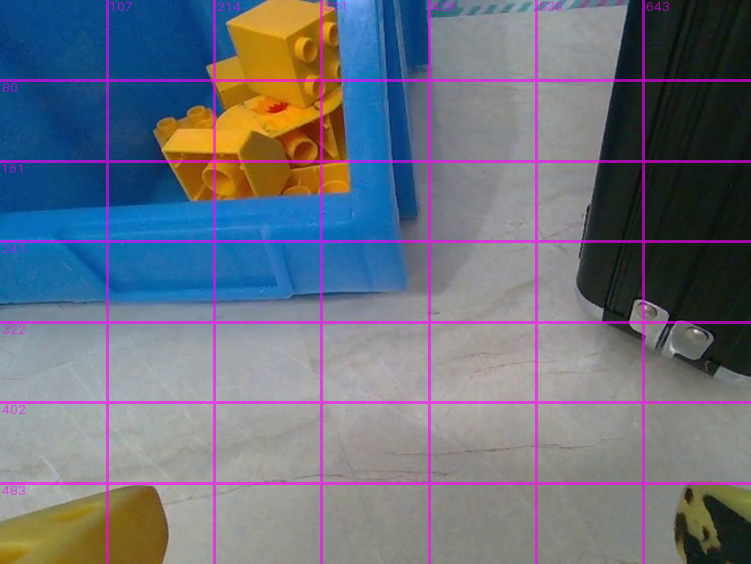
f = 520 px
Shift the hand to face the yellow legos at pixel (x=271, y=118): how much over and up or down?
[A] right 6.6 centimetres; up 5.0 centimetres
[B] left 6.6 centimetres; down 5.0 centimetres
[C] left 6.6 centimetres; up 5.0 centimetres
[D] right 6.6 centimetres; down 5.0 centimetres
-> [C] left 6.6 centimetres; up 5.0 centimetres
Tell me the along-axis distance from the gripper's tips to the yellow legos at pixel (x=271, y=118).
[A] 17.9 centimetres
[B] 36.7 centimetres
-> [A] 17.9 centimetres
